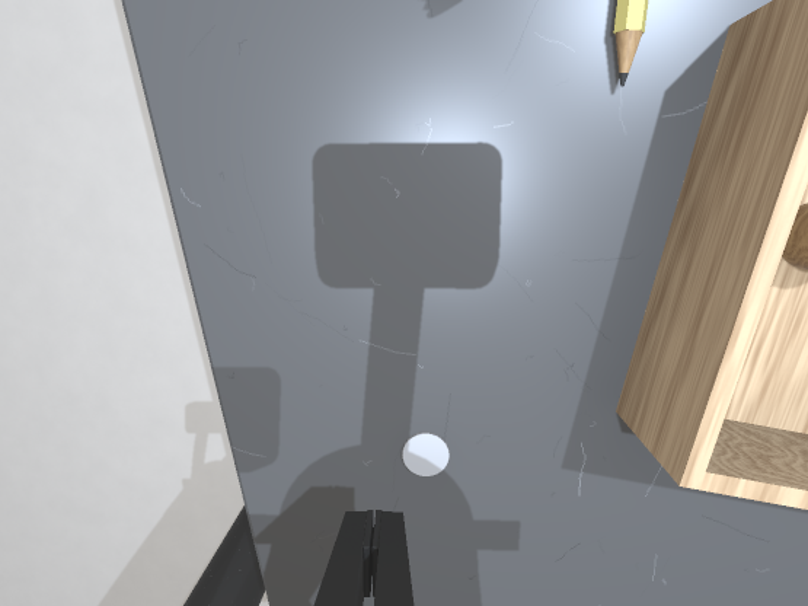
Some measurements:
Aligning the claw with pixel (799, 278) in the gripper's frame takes 6in to the right and 3in up.
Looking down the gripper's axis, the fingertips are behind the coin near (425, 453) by 2in.
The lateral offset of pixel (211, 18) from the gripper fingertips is 2in to the left.
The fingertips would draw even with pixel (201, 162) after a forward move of 3in.
